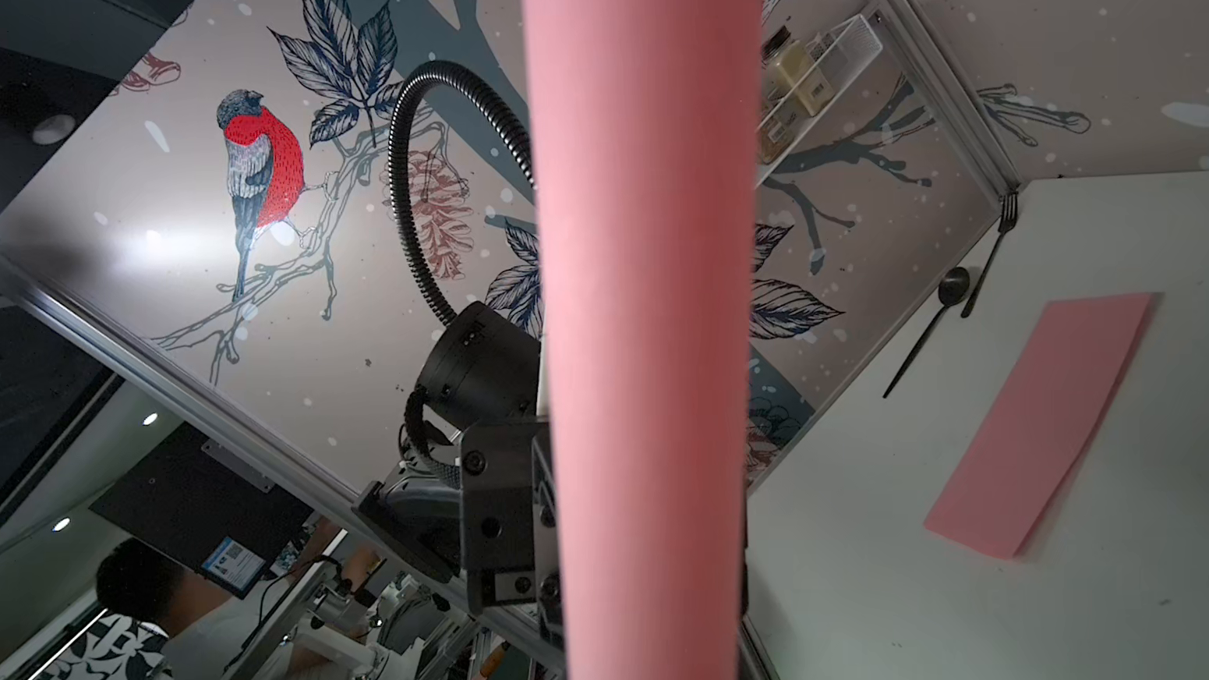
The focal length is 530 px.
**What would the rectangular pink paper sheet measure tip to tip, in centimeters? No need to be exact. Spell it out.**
thirty centimetres

